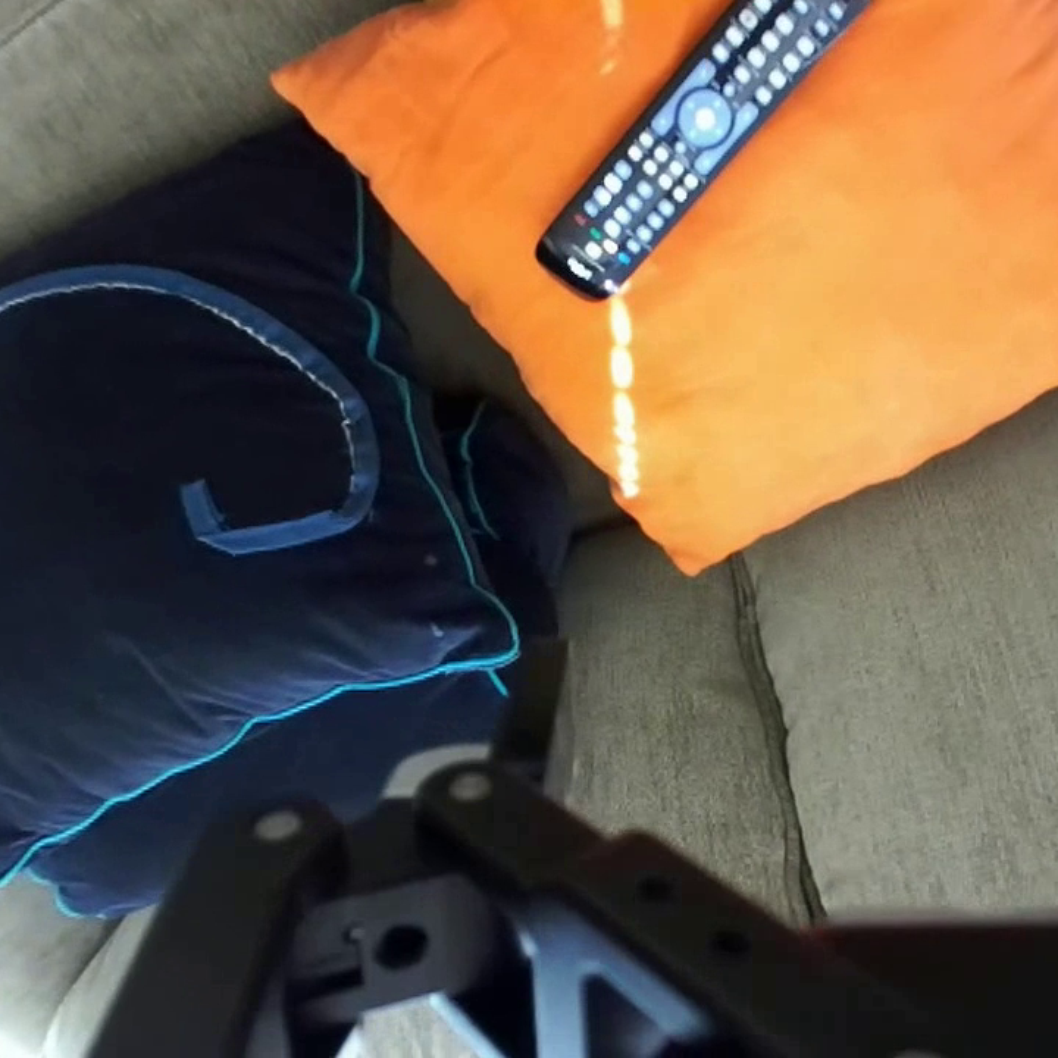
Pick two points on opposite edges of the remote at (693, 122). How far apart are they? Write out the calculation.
True size ≈ 4.7 cm
Endpoints: (659, 92), (732, 156)
Size in the image = √((732 − 659)² + (156 − 92)²) = 97 px
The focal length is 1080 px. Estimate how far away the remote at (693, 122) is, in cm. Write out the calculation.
Depth = focal length × true size / size in the image = 1080 × 4.7 / 97 = 52.3 cm
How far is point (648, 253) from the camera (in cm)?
56.5
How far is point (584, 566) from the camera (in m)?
0.895
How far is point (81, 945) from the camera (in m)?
0.938
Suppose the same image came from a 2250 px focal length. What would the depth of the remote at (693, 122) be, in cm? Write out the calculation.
Depth = focal length × true size / size in the image = 2250 × 4.7 / 97 = 109.0 cm
